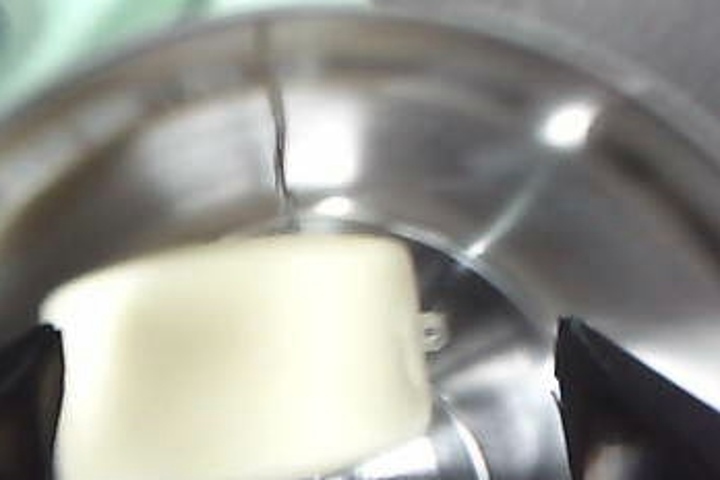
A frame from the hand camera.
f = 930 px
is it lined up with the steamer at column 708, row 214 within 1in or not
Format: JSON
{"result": false}
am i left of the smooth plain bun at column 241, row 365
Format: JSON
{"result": false}
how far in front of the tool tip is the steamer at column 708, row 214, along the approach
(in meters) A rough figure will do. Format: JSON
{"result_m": 0.01}
